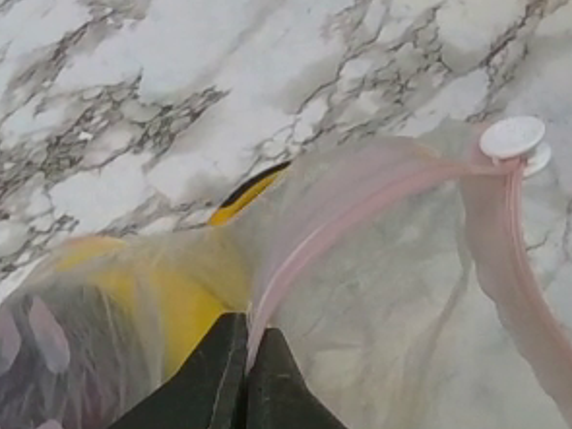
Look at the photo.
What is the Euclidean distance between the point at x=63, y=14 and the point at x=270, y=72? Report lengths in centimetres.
Approximately 14.5 cm.

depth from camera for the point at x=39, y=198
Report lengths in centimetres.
Approximately 44.9 cm.

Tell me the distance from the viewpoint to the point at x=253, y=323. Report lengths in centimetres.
Approximately 13.4 cm.

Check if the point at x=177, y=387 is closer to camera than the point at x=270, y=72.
Yes.

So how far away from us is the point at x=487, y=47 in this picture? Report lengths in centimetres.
Approximately 49.3 cm.

